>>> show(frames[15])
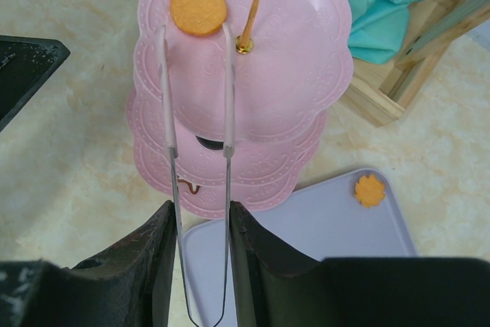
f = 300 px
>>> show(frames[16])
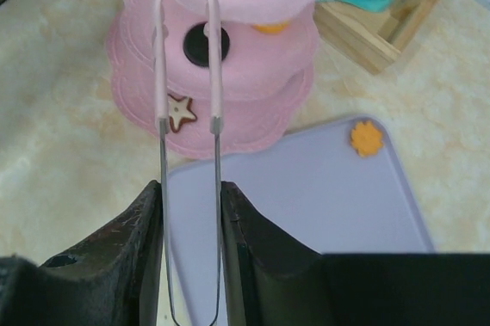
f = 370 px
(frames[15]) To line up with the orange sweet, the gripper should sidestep right.
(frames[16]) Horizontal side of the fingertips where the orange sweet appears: right
